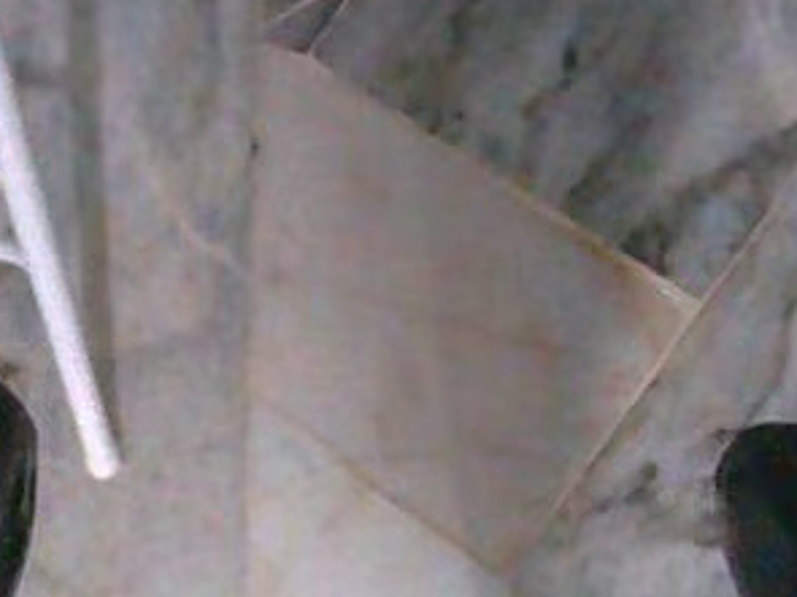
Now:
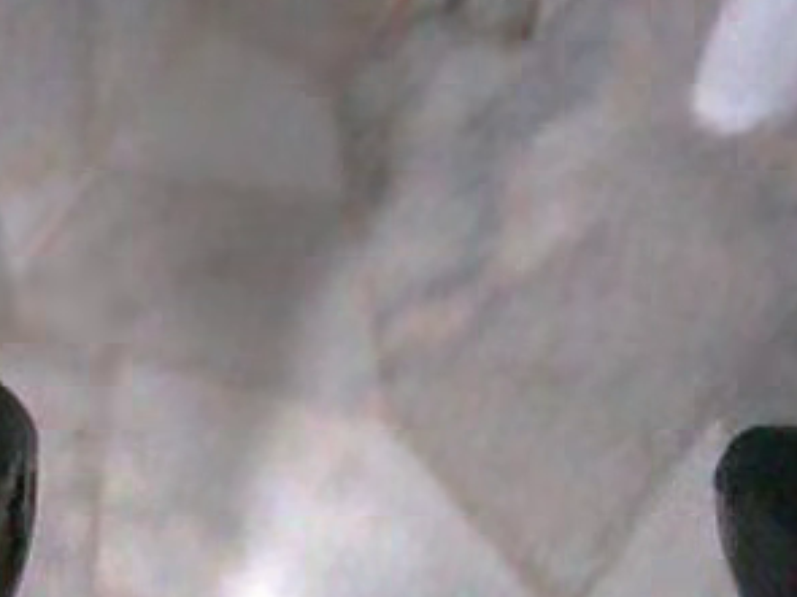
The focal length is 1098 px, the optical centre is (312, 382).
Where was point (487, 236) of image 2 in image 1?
out of view
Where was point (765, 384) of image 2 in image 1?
out of view
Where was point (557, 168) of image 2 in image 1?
out of view
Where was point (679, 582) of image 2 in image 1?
out of view
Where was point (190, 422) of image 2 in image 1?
out of view
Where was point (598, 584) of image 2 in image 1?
out of view
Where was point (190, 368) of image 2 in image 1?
out of view
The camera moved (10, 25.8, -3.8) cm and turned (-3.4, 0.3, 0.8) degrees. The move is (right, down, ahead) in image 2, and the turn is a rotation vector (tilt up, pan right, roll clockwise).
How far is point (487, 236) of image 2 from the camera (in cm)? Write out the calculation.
In image 1: out of view, so can't triangulate
Depth: about 65.8 cm
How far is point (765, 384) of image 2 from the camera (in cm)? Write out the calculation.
In image 1: out of view, so can't triangulate
Depth: about 61.9 cm
